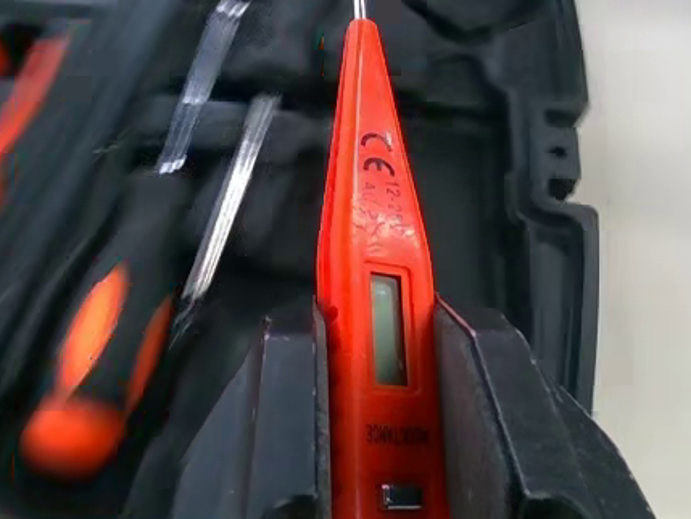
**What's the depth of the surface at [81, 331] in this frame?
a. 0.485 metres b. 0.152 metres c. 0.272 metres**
b. 0.152 metres

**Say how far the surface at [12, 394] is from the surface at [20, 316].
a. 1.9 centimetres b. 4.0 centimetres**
a. 1.9 centimetres

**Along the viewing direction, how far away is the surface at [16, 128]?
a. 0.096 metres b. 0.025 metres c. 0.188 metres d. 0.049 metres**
c. 0.188 metres

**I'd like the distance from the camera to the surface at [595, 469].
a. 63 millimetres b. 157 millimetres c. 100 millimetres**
a. 63 millimetres

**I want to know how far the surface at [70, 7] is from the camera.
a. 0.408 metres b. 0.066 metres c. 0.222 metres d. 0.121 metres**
c. 0.222 metres

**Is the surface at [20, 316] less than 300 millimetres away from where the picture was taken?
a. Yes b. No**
a. Yes

